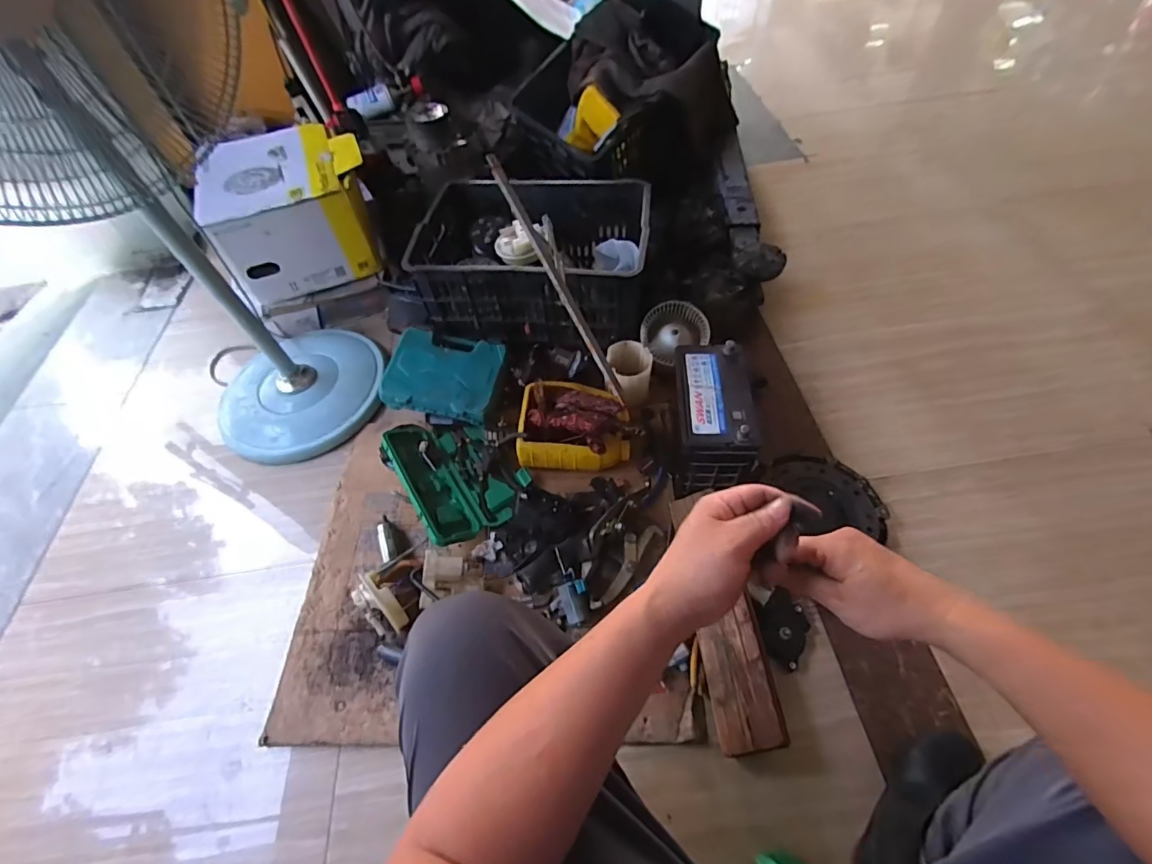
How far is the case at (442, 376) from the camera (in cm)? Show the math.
Edges: (386, 366), (496, 388)
True size ~ 24.4 cm
Apparent size = sqrt((496 - 386)**2 + (388 - 366)**2) = 112 px
Focal length ~ 490 px
Depth = focal length * true size / apparent size = 490 * 24.4 / 112 = 106.8 cm
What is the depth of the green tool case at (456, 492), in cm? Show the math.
Edges: (399, 481), (532, 481)
True size ~ 26.3 cm
Apparent size = 532 - 399 = 133 px
Depth = focal length * true size / apparent size = 490 * 26.3 / 133 = 96.9 cm
